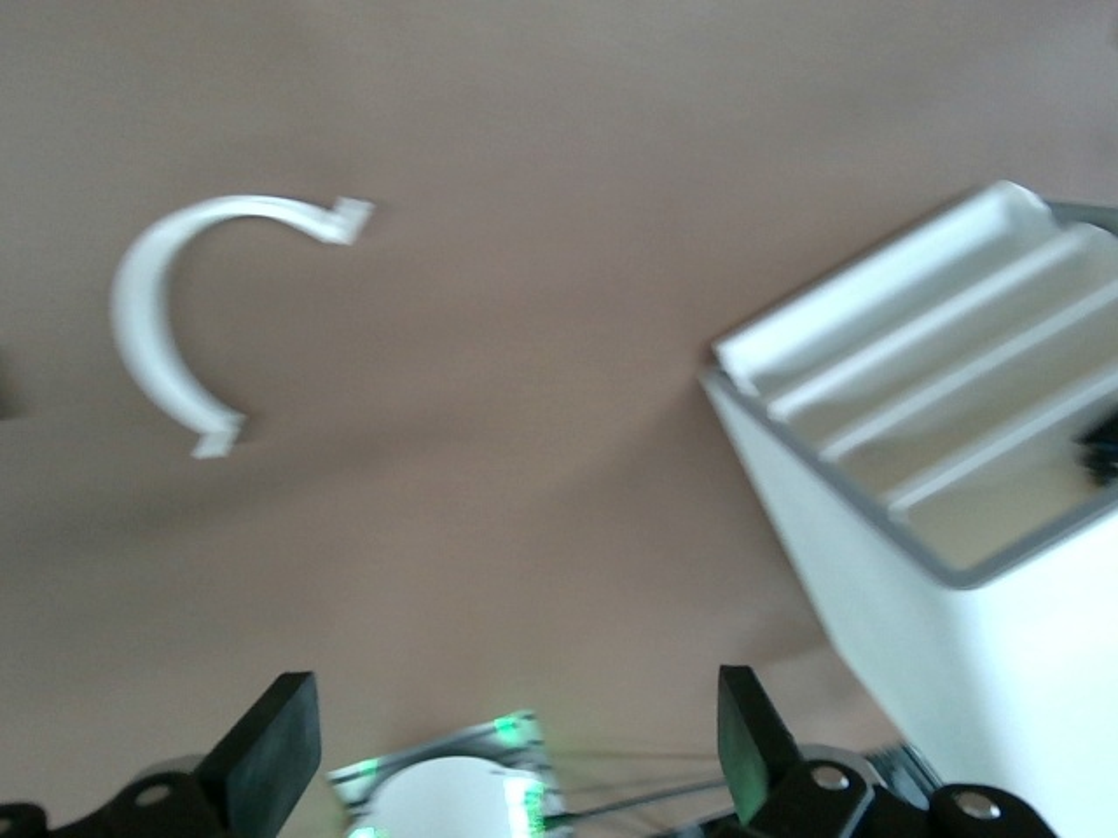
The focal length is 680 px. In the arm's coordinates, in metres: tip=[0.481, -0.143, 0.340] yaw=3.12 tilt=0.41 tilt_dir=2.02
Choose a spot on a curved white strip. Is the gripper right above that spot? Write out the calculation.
Curved white strip: pixel (142, 323)
Going straight down, the gripper lands at: (449, 302)
Offset right in the picture ≈ -0.194 m
Offset up in the picture ≈ 0.003 m
Picture right, in the arm's axes = (cos(yaw), sin(yaw)) = (cos(3.12), sin(3.12)) = (-1.000, 0.022)
Picture up, in the arm's axes = (-sin(yaw), cos(yaw)) = (-0.022, -1.000)
Move = offset right × picture right + offset up × picture up = -0.194 × (-1.000, 0.022) + 0.003 × (-0.022, -1.000) = (0.194, -0.007) m
New position = tip + move = (0.481, -0.143) + (0.194, -0.007) = (0.675, -0.150) m
Length of the move = √(0.194² + (-0.007)²) = 0.194 m
Lined up (within 0.02 m)? 0.194 ≥ 0.02, so no
